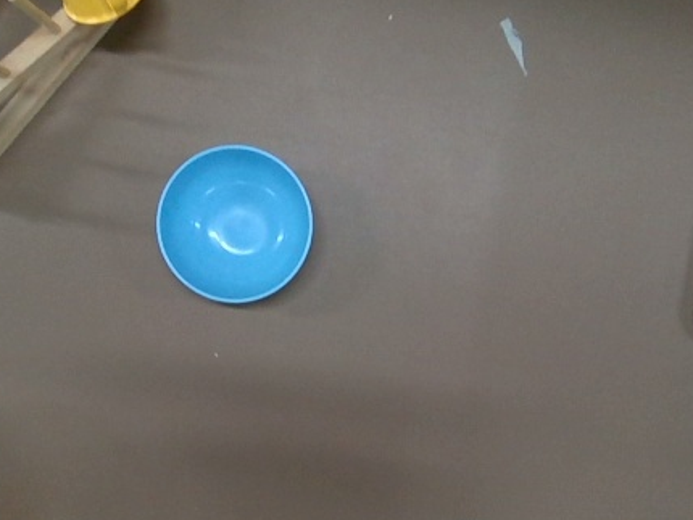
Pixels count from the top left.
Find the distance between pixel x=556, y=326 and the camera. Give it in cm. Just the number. 58.9
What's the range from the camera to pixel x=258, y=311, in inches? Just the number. 23.0
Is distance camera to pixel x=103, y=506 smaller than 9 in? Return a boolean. False
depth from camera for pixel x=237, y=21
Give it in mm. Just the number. 581
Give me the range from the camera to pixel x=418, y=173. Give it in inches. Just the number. 23.0
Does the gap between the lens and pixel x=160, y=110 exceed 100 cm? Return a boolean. False
